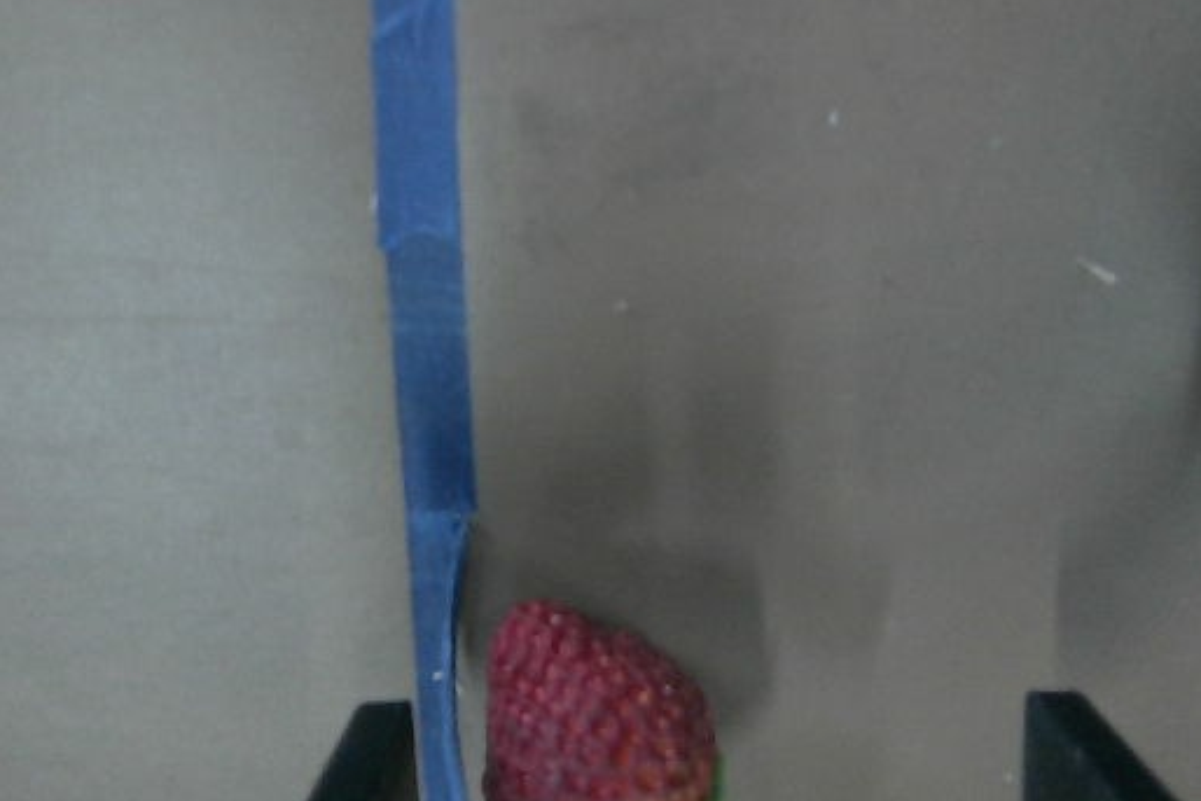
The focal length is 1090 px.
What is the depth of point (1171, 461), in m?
0.153
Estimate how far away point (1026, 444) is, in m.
0.152
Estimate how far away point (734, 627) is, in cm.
16.0
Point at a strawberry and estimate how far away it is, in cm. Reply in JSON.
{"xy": [599, 774], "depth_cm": 14.0}
